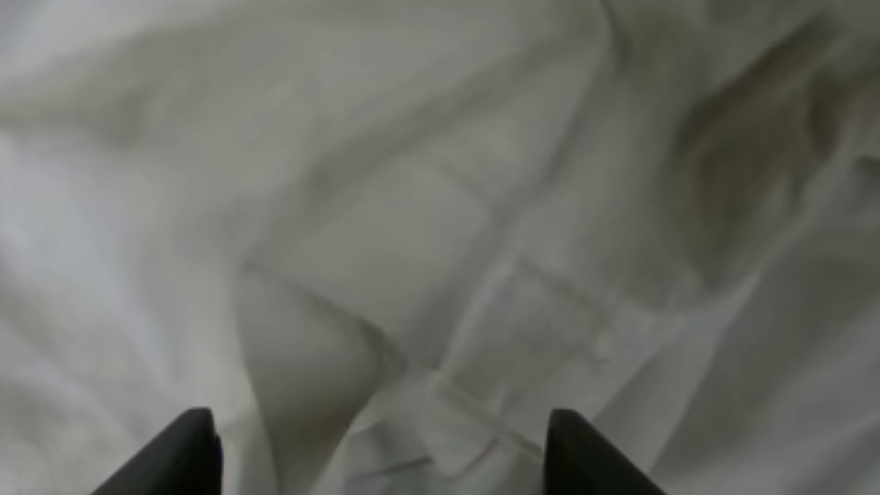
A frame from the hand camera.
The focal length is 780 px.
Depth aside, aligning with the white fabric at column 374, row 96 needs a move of 1 millimetre left and 28 millimetres up.
